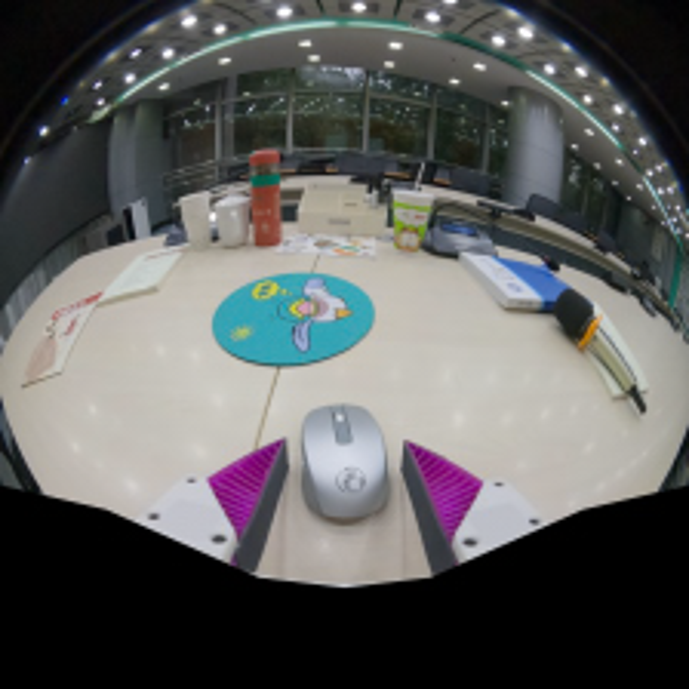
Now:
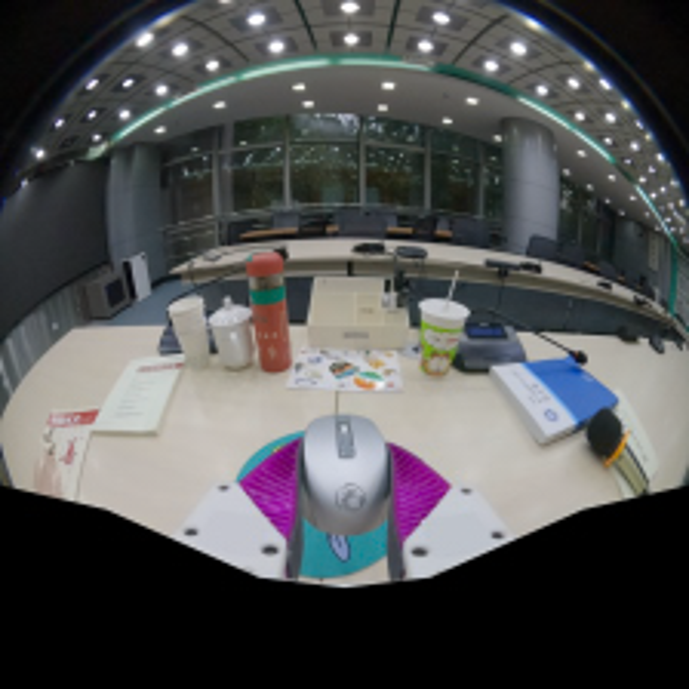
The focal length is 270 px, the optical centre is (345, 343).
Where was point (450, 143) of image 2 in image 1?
[458, 102]
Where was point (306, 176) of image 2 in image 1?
[309, 125]
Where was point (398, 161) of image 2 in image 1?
[404, 115]
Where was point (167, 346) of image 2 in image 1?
[173, 239]
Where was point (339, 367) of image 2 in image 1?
[322, 243]
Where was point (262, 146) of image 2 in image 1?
[266, 96]
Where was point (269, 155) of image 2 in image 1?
[272, 104]
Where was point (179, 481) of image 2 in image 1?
[171, 313]
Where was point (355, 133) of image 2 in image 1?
[361, 86]
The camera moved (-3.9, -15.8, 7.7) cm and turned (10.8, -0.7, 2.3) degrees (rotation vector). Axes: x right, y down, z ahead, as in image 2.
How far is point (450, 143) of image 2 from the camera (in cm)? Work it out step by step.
Same point in image 1: (458, 102)
Lens distortion: too large to triangulate
Estimated depth ≈ 387.2 cm
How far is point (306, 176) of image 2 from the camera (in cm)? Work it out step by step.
Same point in image 1: (309, 125)
Lens distortion: too large to triangulate
Estimated depth ≈ 420.4 cm
